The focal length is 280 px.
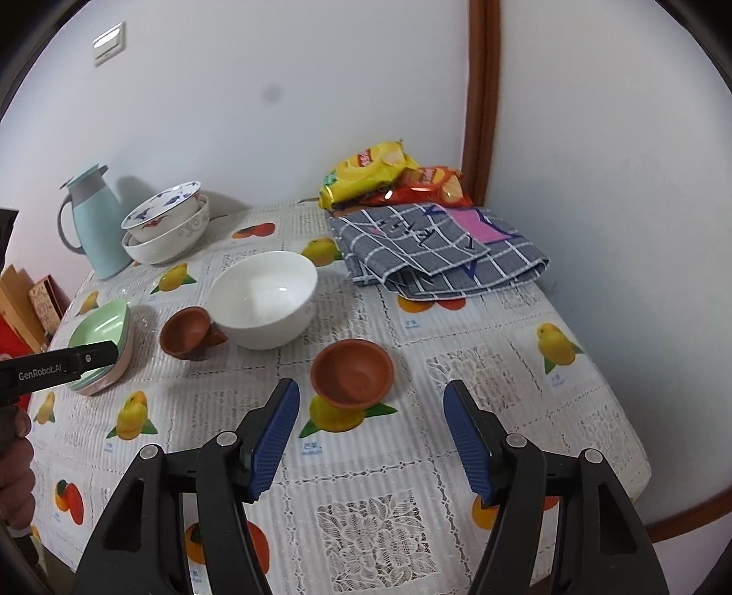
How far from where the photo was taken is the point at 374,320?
1.036 feet

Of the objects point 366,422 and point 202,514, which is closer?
point 202,514

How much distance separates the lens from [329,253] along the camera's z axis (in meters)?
0.407

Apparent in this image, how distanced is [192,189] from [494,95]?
26.41 inches

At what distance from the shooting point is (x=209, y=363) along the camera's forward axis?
27.3cm

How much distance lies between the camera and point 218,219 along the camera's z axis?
522 mm

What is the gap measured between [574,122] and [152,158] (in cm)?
80.6

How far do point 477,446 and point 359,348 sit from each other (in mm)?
190

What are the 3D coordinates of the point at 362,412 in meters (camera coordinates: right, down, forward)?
(-0.008, 0.089, 0.240)

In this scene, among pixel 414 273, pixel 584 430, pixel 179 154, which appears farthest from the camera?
pixel 179 154

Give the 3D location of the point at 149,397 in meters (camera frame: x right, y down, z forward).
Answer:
(-0.251, 0.097, 0.234)

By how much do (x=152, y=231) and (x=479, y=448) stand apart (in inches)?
20.55

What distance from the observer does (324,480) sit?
0.195 m

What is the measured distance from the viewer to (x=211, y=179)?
48.8 centimetres

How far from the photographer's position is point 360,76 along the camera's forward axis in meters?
0.422

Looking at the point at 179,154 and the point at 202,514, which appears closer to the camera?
the point at 202,514

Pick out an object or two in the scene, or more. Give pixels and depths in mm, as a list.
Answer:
- white bowl (266,302): 323 mm

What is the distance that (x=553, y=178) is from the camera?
0.385 meters
